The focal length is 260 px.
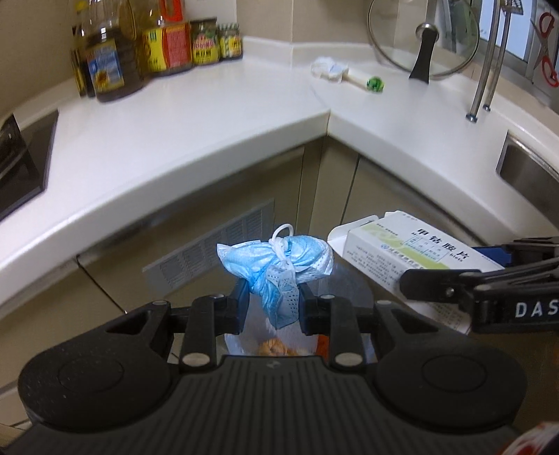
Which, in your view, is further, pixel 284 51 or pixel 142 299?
pixel 284 51

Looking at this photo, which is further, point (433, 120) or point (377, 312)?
point (433, 120)

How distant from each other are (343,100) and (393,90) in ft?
0.585

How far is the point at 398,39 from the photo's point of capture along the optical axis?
0.634 metres

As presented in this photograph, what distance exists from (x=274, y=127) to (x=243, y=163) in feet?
0.190

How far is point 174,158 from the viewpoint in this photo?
255 millimetres

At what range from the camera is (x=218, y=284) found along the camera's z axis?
1.490ft

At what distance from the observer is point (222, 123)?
0.306 metres

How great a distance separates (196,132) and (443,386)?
1.047 ft

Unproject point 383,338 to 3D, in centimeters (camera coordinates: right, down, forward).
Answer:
(3.6, 3.8, 7.5)

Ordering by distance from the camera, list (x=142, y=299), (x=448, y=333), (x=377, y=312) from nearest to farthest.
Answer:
1. (x=448, y=333)
2. (x=377, y=312)
3. (x=142, y=299)

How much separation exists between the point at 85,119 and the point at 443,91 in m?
0.835

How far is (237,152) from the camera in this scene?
0.923 ft

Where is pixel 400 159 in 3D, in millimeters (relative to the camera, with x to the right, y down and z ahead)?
(153, -76, 283)

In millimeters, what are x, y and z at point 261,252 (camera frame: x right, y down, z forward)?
(-7, 17, 151)

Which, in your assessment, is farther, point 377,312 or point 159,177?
point 159,177

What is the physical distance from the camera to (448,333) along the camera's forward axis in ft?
0.205

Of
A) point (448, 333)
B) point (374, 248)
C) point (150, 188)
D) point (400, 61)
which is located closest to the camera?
point (448, 333)

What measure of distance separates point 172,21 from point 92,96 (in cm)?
24.9

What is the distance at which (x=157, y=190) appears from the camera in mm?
242

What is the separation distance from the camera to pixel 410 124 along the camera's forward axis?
13.03 inches

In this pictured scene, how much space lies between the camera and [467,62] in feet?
1.602

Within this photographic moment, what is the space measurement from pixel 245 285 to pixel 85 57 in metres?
0.542
